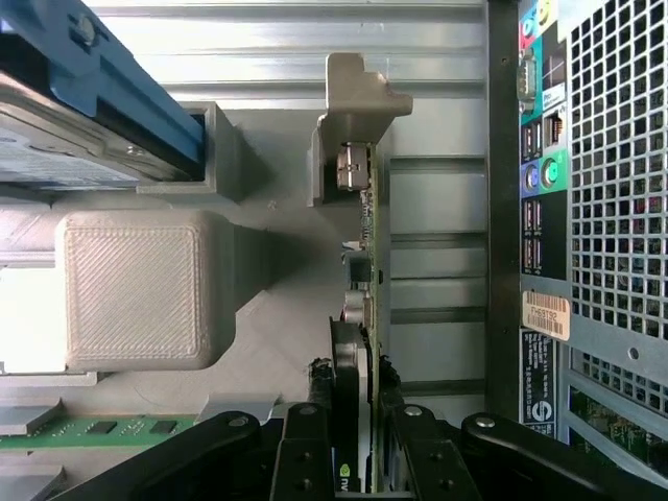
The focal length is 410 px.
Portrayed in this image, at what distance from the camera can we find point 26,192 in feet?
0.619

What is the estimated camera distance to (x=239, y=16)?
21.1cm

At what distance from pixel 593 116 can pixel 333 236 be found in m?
0.121

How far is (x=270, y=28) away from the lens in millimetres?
212

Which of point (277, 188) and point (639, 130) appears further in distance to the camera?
point (277, 188)

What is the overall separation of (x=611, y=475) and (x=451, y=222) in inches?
5.94

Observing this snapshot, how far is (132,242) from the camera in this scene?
0.231 feet

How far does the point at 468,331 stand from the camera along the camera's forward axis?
21.9 centimetres

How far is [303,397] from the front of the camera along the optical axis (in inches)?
8.39

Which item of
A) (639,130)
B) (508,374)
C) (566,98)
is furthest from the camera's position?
(508,374)

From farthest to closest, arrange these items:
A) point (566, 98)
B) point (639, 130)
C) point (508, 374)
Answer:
point (508, 374) → point (566, 98) → point (639, 130)

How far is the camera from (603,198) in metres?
0.144

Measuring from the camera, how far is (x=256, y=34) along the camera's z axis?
212 millimetres

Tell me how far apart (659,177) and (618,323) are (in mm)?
49

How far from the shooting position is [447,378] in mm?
220

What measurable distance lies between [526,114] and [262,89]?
0.429 ft

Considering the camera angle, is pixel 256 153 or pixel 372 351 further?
pixel 256 153

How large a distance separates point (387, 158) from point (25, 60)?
167mm

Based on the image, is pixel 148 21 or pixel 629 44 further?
pixel 148 21

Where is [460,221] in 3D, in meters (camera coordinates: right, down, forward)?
(0.067, -0.018, 0.217)

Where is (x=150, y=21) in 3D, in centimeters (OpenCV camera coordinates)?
(-9.4, -12.1, 21.1)

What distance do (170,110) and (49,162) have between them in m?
0.043

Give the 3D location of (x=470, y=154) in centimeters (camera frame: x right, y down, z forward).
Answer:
(7.2, -5.3, 21.6)
